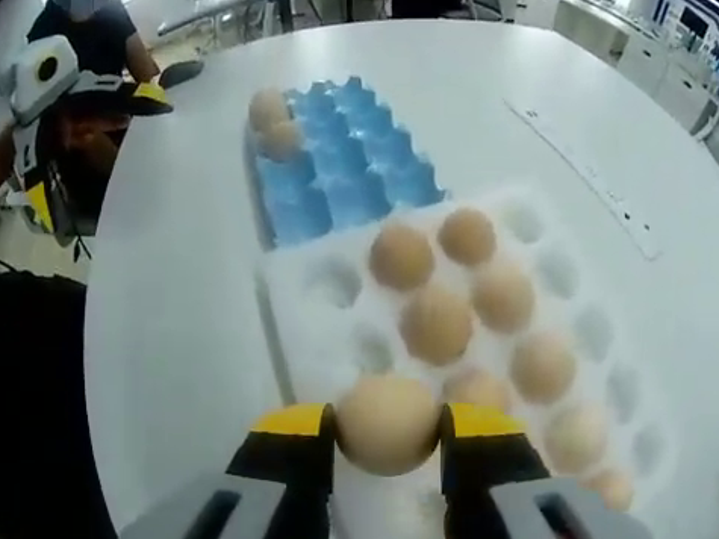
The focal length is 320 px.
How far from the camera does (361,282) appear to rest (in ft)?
0.684

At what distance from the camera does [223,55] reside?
53.2 cm

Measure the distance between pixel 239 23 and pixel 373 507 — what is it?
2.521 m

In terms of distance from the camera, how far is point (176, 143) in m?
0.358

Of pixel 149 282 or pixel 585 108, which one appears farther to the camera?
pixel 585 108

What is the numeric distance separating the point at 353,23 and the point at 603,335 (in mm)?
786

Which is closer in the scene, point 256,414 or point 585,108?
point 256,414

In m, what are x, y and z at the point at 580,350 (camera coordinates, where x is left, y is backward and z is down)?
(-0.149, -0.175, 0.058)

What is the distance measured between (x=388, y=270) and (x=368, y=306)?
0.027 meters

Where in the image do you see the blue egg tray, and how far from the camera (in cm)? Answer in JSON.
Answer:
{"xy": [338, 170], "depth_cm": 27.1}

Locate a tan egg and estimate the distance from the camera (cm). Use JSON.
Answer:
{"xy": [386, 423], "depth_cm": 9.4}

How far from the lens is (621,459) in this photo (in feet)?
0.423

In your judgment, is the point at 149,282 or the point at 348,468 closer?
the point at 348,468

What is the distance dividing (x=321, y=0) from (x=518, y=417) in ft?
7.318

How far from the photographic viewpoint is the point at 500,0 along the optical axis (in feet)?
4.592

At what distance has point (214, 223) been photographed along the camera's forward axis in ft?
0.920

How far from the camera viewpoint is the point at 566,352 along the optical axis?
0.158 metres

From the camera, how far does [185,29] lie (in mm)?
2758

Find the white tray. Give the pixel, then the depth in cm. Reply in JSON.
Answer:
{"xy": [315, 336], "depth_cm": 19.3}

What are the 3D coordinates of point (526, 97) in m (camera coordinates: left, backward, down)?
(-0.259, -0.401, -0.273)
